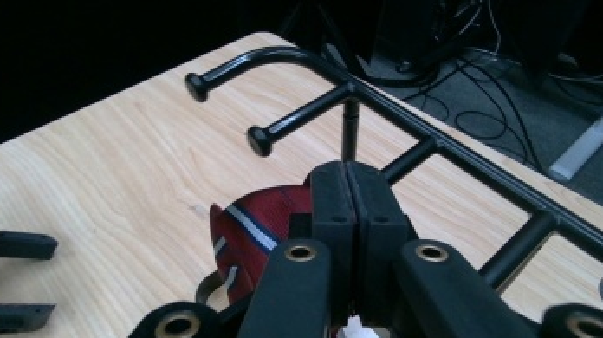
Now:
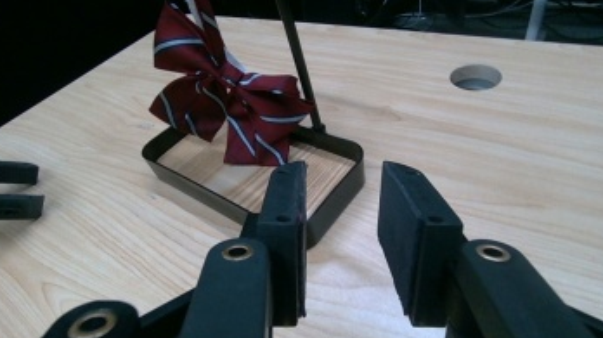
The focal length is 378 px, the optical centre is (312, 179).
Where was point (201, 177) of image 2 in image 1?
out of view
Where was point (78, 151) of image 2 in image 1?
[110, 220]
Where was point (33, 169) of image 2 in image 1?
[52, 245]
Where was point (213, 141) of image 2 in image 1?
hidden
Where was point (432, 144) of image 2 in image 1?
out of view
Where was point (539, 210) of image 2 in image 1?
out of view
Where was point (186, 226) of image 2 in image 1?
out of view
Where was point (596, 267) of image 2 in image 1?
out of view
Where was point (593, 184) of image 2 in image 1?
out of view
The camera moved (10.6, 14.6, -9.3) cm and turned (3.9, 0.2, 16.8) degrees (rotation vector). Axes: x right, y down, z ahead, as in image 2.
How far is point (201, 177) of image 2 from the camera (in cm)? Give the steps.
In image 1: out of view, so can't triangulate
Estimated depth ≈ 34.2 cm
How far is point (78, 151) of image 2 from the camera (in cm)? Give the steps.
In image 1: (110, 220)
Lens distortion: small
Corrected for the turn = (110, 220) rotated by (-3.9, -0.2, -16.8) degrees = (130, 304)
Shift in y = 304 - 151 = 153 px
Pixels from centre = 304 - 179 = 125 px
Depth = (focal length * move down - pixels from centre * move ahead) / shift = (378 * 14.6 - 125 * (-9.3)) / 153 = (5518.8 - (-1162.5)) / 153 = 6681.3 / 153 = 43.7 cm
